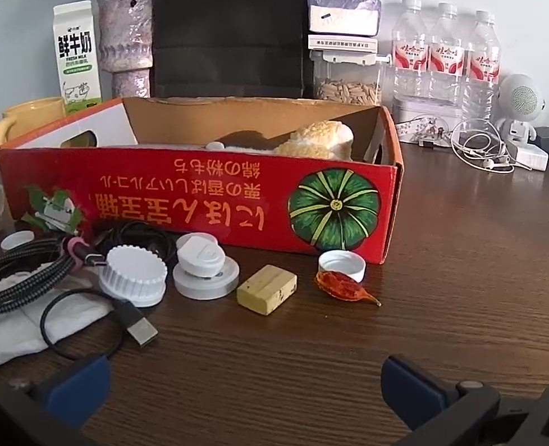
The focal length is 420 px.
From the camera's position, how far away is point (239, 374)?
0.621ft

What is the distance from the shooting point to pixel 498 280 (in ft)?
0.881

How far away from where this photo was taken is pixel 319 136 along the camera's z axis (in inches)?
13.27

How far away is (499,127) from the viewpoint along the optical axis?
2.079 feet

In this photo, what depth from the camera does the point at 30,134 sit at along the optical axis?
1.131 feet

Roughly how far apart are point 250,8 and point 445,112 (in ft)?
1.090

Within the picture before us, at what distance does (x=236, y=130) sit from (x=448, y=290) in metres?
0.324

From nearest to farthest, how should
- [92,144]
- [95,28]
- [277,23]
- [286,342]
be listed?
1. [286,342]
2. [92,144]
3. [277,23]
4. [95,28]

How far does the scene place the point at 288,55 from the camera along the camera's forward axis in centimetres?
60.4

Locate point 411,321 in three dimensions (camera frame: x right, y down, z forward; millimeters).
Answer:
(80, 55, 228)

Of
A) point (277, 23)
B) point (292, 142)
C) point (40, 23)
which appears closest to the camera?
point (292, 142)

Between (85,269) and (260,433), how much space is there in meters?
0.147

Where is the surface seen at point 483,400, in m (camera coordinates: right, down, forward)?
(0.046, 0.037, 0.077)

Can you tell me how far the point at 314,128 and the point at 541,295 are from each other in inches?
8.80

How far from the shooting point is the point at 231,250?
0.962ft

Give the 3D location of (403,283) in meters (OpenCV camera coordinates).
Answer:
(0.085, 0.038, 0.263)

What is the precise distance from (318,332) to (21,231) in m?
0.245

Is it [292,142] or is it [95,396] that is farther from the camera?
[292,142]

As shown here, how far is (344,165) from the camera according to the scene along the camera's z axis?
0.830ft

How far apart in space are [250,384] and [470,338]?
0.417 ft

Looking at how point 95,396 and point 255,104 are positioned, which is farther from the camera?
point 255,104

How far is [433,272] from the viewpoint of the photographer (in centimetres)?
27.5

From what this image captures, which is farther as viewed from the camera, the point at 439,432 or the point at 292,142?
the point at 292,142
